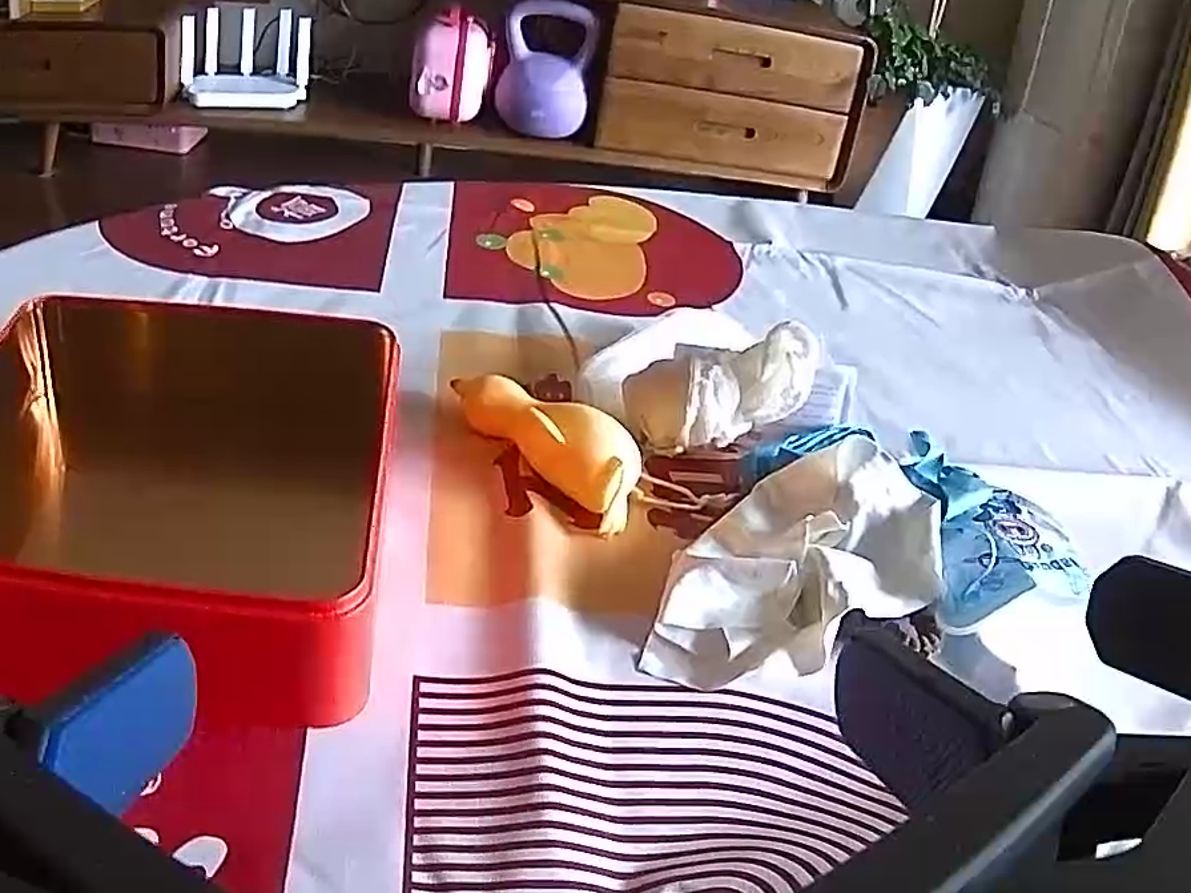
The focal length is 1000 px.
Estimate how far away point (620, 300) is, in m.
0.644
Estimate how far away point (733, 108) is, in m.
1.834
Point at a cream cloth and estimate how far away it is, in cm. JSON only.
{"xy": [795, 567], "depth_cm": 39.6}
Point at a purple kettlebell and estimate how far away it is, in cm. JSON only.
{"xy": [548, 88], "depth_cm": 181.6}
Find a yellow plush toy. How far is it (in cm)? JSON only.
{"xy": [562, 447], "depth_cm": 45.0}
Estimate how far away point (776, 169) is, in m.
1.908
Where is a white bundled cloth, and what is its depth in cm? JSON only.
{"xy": [721, 374], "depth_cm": 47.0}
